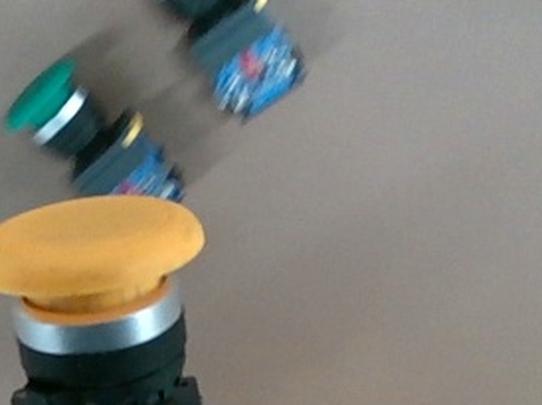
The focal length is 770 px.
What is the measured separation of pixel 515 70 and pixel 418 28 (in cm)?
4.9

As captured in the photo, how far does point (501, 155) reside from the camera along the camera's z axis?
0.374 m

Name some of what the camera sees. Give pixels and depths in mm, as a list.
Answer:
- yellow cap (88, 253): 123 mm

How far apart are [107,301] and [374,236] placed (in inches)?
10.74

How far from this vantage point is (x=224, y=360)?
0.408 meters

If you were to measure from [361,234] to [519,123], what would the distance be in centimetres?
8.8

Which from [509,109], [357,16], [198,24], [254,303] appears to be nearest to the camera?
[198,24]

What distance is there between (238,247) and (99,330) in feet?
0.853

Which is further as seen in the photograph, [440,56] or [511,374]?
[511,374]

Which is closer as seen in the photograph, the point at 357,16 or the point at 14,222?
the point at 14,222

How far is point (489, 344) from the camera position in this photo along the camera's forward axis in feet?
1.378

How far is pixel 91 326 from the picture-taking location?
0.395 feet

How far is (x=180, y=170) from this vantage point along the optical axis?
361 mm

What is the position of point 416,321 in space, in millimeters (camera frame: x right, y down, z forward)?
(75, 63, 409)

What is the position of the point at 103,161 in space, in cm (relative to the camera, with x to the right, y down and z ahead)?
(-7.2, -1.8, 32.5)

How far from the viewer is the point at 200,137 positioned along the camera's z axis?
0.355 m

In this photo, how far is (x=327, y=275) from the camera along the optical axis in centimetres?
39.2

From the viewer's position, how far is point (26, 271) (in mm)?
121
